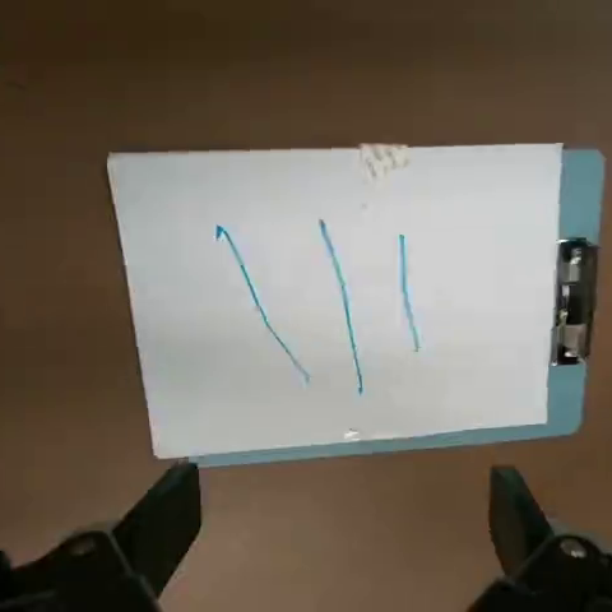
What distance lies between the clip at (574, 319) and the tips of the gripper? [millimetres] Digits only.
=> 278
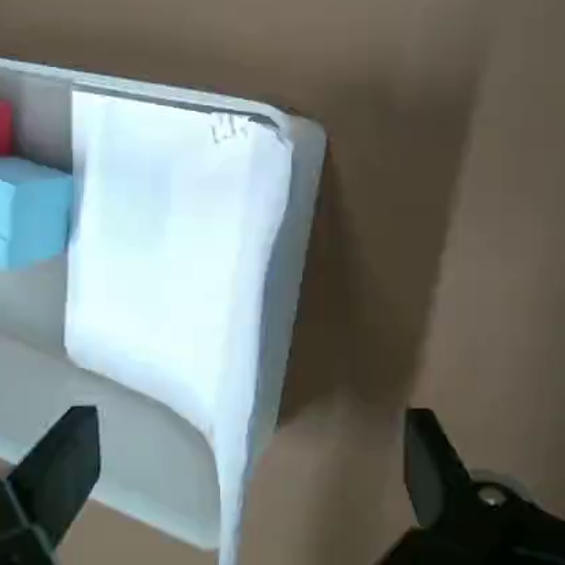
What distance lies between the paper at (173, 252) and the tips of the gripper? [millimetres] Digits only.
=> 228
